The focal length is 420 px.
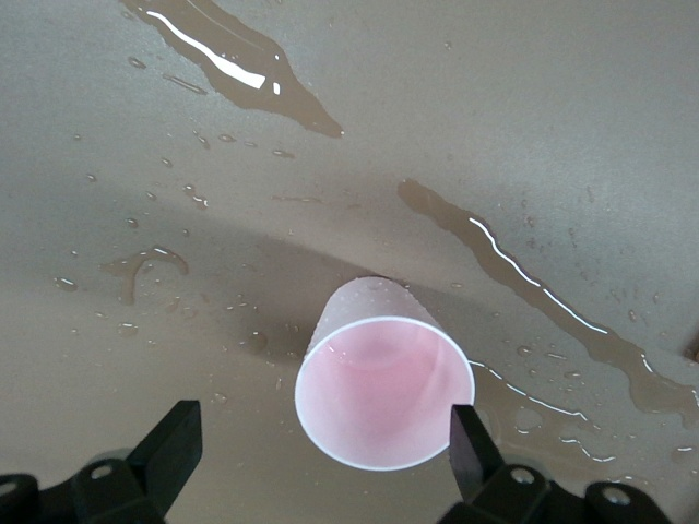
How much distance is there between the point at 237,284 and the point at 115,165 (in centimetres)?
9.2

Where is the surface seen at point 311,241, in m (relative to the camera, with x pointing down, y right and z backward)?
(-0.014, -0.024, -0.245)

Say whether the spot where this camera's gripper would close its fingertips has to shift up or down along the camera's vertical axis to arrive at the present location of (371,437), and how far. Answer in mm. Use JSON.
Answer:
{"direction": "down", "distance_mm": 22}

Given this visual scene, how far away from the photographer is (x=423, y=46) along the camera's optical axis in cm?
21.6

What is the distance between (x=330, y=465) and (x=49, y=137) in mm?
264

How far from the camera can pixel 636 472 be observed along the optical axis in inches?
12.01

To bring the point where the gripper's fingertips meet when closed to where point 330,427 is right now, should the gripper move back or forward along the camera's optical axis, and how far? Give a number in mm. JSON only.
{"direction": "forward", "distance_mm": 37}

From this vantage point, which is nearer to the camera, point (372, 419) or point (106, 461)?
point (106, 461)

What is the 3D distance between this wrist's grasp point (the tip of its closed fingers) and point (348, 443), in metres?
0.042

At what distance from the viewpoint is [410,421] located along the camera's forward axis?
21.3 cm

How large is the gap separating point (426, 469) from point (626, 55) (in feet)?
0.925

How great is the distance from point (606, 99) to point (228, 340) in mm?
256

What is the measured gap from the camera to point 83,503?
0.095 metres

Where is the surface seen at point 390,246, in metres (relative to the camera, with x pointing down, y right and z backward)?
(-0.012, 0.022, -0.247)

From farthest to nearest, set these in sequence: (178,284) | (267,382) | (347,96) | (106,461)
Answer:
(267,382)
(178,284)
(347,96)
(106,461)

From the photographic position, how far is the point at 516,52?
21.8 centimetres

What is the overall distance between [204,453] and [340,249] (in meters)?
0.172

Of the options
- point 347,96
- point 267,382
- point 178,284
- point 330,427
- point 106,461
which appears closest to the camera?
point 106,461

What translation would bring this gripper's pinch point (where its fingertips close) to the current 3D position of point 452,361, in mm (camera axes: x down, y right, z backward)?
(-16, 59, -41)

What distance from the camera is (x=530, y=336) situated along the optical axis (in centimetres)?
26.9

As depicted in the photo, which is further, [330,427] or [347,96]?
[347,96]

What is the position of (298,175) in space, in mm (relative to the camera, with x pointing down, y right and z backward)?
(-50, -30, -234)

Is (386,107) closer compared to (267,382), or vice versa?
(386,107)

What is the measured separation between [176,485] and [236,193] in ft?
0.495

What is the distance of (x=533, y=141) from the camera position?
0.760 feet

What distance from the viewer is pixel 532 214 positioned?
0.801ft

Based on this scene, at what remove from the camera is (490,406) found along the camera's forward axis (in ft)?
0.931
